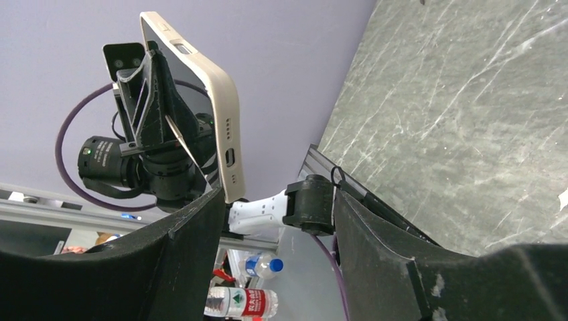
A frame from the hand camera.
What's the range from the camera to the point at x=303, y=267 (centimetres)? Depth: 65.2 centimetres.
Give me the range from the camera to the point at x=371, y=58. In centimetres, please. 62.4 centimetres or so.
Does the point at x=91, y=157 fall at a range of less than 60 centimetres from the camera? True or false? true
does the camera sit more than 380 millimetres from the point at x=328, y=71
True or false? true
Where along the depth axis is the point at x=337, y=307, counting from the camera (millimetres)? Depth: 515 millimetres.
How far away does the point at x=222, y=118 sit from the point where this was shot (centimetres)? Approximately 12.7 centimetres.
